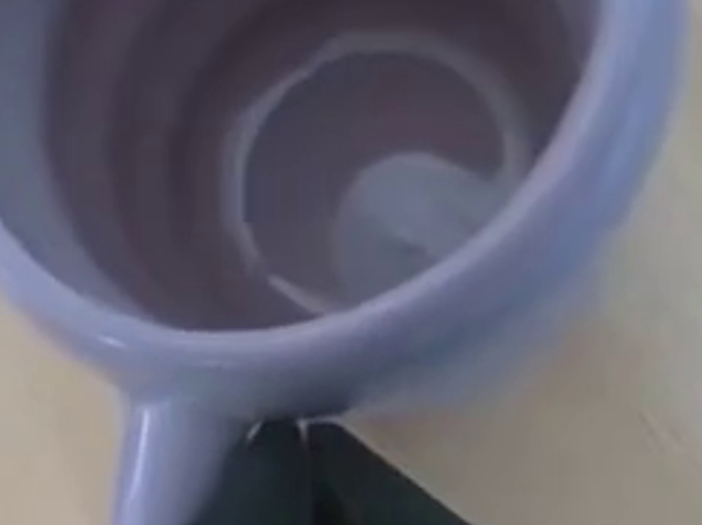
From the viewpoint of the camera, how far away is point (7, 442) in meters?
0.356

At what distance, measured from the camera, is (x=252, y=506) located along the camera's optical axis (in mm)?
81

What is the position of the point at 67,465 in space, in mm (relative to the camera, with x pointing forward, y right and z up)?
(351, -110, -79)

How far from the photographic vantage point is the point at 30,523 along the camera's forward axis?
1.148 ft

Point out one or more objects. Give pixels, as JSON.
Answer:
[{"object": "handle", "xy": [160, 494]}]

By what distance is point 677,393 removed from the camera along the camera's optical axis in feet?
1.046

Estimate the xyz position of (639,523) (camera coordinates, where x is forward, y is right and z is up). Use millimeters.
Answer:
(314, 92, -85)

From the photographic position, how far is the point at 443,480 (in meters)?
0.327

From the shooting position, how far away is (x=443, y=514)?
0.083 meters

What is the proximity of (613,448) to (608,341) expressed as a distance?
0.035m

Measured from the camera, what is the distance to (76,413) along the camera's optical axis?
13.93 inches

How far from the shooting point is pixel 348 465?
0.304 feet
